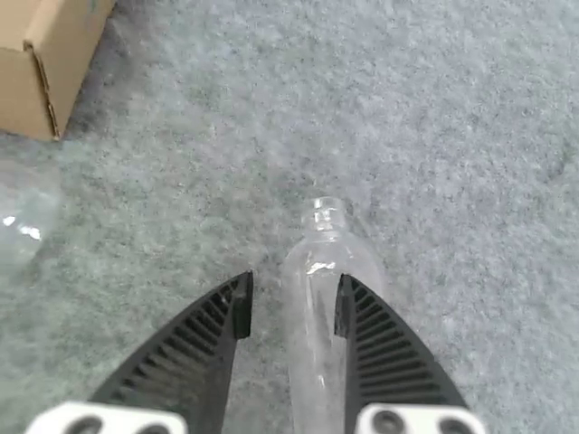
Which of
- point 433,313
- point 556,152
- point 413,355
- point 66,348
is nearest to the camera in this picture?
point 413,355

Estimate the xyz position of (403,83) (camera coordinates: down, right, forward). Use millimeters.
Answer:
(-83, 66, 252)

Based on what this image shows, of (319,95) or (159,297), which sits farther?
(319,95)

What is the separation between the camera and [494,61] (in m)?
0.294

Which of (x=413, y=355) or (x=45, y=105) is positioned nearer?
(x=413, y=355)

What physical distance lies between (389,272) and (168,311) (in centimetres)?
10.5

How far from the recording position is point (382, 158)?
0.225m

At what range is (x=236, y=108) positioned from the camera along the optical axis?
20.2cm

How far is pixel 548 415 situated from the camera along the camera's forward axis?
0.682ft

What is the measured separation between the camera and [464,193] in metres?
0.239

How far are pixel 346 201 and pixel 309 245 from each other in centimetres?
3.5

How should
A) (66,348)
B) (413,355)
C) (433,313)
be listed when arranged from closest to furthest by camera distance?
1. (413,355)
2. (66,348)
3. (433,313)

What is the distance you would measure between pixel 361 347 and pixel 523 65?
29.6 cm

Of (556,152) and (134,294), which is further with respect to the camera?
(556,152)

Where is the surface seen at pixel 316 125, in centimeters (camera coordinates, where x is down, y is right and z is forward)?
(-4.9, 1.0, 21.6)

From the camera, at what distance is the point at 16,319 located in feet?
0.463

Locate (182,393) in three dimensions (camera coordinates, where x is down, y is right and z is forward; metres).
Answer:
(0.036, -0.023, 0.083)

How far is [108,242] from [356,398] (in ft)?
0.386

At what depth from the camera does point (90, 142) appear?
171 mm

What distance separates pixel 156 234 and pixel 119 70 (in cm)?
8.0

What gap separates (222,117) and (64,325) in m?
0.111

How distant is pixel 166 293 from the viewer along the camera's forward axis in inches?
6.34

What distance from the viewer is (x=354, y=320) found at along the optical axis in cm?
11.1
